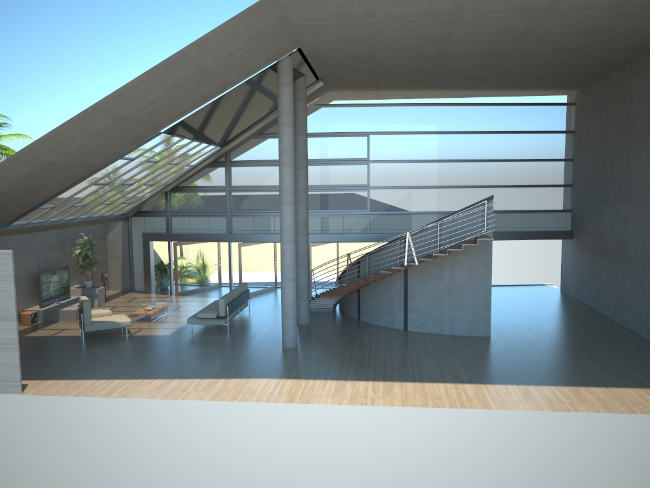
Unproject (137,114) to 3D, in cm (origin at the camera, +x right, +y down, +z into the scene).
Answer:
(-389, -268, 1166)

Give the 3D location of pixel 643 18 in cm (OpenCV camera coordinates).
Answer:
(630, -445, 1113)

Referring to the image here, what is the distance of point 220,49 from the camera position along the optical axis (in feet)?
35.1

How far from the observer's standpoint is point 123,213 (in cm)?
2033

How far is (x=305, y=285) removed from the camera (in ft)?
52.3

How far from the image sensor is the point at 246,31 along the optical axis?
34.4ft

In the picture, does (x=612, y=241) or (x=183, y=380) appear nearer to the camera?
(x=183, y=380)

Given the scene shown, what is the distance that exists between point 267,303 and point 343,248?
1738 cm

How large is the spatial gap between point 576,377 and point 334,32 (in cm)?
866

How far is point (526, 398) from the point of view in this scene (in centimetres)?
1027

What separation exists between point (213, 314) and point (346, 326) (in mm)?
3658

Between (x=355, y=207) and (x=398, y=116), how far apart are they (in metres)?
3.44

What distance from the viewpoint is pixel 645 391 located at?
10584 mm

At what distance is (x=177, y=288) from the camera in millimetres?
20495

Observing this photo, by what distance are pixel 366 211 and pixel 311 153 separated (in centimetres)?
278

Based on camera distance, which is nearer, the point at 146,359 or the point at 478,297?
the point at 146,359

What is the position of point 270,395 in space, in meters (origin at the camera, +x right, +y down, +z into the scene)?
(-1.03, 2.84, 10.56)

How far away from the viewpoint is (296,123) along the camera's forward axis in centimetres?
1553

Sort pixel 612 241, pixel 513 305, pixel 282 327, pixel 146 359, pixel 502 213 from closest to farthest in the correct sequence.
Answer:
pixel 146 359 < pixel 282 327 < pixel 612 241 < pixel 513 305 < pixel 502 213

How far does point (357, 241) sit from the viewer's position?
19451mm

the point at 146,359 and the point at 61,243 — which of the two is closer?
the point at 146,359

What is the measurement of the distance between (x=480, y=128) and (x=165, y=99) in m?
11.8

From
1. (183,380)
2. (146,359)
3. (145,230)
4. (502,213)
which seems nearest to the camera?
(183,380)
